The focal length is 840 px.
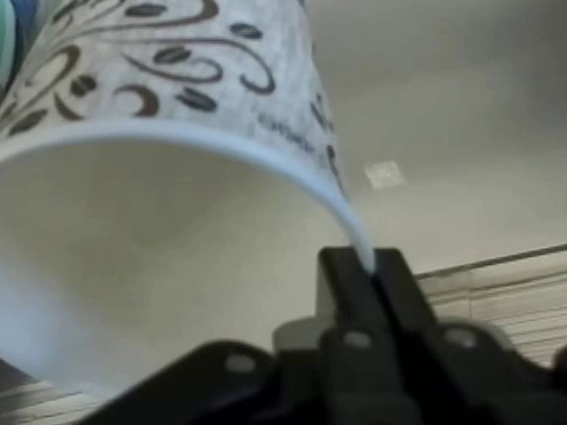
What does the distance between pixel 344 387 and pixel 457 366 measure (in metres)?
0.020

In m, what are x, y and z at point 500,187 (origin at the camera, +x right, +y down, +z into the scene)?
(0.074, -0.009, 0.296)

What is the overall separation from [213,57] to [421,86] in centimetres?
13.3

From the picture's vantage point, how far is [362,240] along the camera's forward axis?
15.3 cm

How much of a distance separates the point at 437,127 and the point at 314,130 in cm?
13.8

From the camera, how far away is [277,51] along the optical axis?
0.161 meters

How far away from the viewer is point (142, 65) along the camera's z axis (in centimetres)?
14.3

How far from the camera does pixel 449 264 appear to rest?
1.068ft

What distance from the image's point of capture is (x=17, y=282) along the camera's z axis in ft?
0.568

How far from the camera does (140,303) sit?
0.619ft

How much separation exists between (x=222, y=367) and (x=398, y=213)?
0.199m

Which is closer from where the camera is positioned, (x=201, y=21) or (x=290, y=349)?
(x=290, y=349)

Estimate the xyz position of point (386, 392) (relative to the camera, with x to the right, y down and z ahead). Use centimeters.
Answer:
(1.3, 2.3, 11.0)

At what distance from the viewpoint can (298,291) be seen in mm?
183

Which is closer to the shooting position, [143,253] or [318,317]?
[318,317]

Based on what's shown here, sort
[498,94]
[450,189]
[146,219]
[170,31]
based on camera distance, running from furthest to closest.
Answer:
[450,189] > [498,94] > [146,219] > [170,31]

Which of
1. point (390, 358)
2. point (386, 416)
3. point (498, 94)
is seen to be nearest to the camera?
point (386, 416)

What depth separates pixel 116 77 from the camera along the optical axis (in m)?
0.140

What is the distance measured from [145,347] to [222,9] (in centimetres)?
7.6

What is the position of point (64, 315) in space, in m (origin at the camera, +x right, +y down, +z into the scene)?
(-0.048, 0.023, 0.181)

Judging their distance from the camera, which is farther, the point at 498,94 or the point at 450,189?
the point at 450,189

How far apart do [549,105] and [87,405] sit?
7.42 inches

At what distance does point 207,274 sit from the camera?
189 mm
